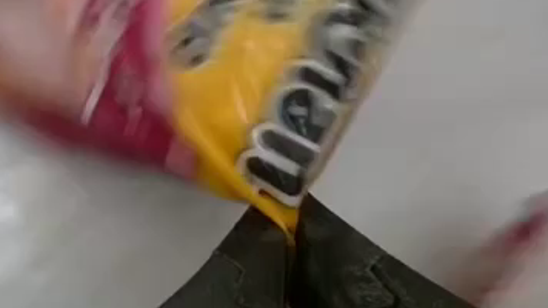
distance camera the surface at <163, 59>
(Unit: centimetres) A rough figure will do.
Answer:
Close to 9 cm.
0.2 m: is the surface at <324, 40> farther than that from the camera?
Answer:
no
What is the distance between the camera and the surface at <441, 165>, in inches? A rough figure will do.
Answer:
The depth is 7 in.
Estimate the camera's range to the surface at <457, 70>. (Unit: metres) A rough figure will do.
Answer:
Close to 0.18 m.
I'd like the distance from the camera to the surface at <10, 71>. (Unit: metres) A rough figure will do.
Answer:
It's roughly 0.10 m from the lens.
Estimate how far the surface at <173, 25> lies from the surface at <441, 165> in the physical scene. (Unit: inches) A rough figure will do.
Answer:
Roughly 4 in.
